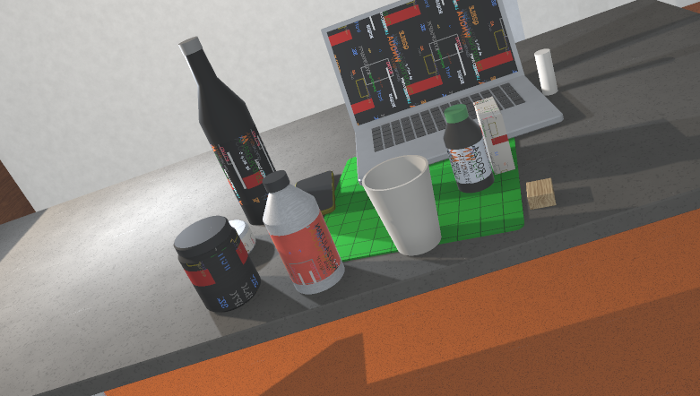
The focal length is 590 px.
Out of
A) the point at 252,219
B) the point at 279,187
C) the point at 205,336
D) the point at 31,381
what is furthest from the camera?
the point at 252,219

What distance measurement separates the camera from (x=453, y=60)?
109.9 centimetres

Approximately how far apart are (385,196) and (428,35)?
1.710 feet

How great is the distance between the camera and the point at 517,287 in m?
2.047

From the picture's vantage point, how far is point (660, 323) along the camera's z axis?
1.704m

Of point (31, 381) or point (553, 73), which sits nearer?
point (31, 381)

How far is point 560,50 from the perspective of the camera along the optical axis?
3.857 feet

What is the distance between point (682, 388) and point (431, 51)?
43.35 inches

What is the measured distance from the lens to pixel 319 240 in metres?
0.712

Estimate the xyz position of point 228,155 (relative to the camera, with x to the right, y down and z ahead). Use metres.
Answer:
(-0.185, -0.065, 0.904)

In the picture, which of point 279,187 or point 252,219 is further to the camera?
point 252,219

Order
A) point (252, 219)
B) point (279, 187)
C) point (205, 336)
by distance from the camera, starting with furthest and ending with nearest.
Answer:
point (252, 219) → point (205, 336) → point (279, 187)

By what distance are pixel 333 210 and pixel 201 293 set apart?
0.798 feet

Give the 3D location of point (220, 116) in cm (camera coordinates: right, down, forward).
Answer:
(-19.1, -12.1, 87.7)

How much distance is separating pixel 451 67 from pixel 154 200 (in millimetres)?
657

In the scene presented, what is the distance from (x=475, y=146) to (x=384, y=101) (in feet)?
1.224

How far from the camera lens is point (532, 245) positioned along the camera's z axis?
2.243ft

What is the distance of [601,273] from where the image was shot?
196.2 cm

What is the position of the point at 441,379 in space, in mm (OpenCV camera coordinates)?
(278, 552, 1807)

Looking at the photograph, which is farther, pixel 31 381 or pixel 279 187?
pixel 31 381

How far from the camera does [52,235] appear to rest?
50.00 inches

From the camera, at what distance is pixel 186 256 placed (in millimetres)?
735

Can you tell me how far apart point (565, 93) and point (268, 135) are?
65.0 cm
